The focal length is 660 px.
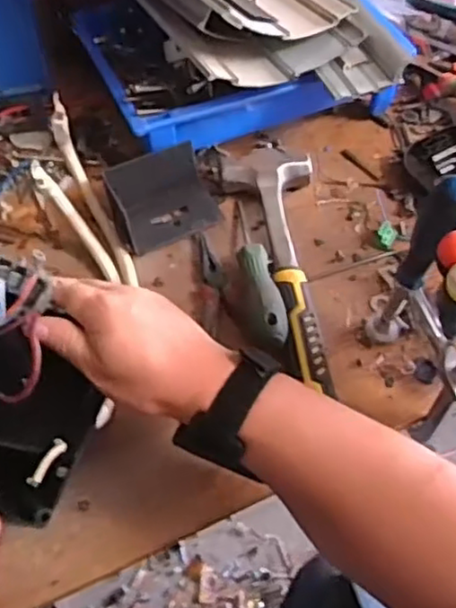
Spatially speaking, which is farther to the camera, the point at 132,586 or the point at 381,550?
the point at 132,586

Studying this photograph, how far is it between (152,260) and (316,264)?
0.502ft

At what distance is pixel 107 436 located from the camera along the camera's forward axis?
1.647ft

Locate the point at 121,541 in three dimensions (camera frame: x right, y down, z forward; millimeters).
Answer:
(-73, 167, 492)

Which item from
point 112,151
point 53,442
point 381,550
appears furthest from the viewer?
point 112,151

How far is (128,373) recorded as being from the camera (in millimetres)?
397

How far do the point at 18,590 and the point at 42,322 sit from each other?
18.4cm

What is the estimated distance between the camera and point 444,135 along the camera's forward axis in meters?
0.677

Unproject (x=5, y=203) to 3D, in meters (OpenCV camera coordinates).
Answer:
(-0.210, -0.099, 0.643)

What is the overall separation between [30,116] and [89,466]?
1.305 ft

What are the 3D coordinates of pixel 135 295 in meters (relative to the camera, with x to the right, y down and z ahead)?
(-0.056, -0.007, 0.414)

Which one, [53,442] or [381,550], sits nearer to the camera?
[381,550]

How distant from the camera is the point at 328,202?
0.648m

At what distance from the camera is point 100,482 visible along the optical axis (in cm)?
49.8

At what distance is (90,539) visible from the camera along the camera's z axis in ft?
1.600

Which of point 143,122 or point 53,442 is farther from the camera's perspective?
point 143,122

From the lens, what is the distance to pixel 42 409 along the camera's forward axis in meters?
0.450

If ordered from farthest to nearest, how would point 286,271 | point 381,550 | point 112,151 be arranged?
point 112,151
point 286,271
point 381,550

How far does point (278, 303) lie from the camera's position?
0.543 m

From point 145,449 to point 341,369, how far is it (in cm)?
16.9

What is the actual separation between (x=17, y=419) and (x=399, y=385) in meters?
0.295

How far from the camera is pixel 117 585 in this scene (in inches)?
43.28

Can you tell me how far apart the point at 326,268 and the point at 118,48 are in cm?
37.5
